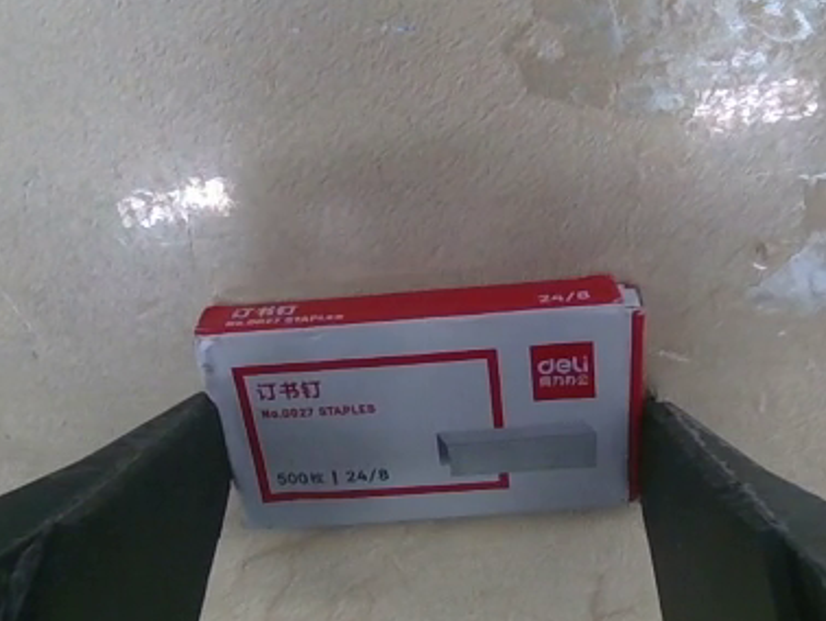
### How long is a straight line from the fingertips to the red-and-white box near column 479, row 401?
Approx. 0.6 inches.

